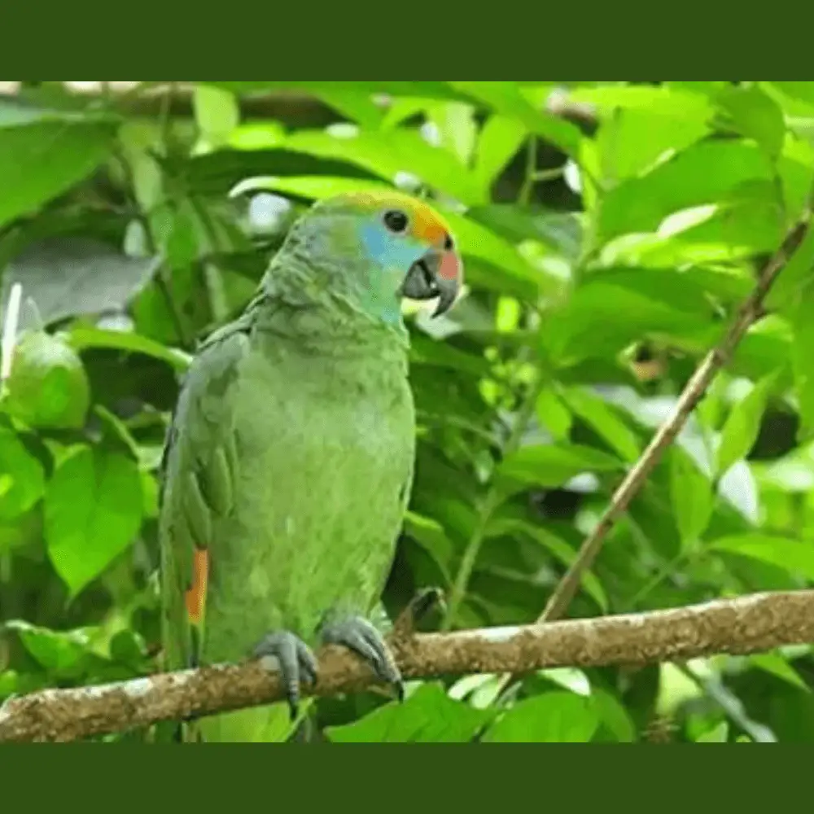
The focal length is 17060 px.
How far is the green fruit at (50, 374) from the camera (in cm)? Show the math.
Edge pixels: (43, 331), (43, 429)
Physical size ≈ 4.8 cm
Size in the image = 429 - 331 = 98 px
Distance = focal length * physical size / size in the image = 17060 * 4.8 / 98 = 835.6 cm
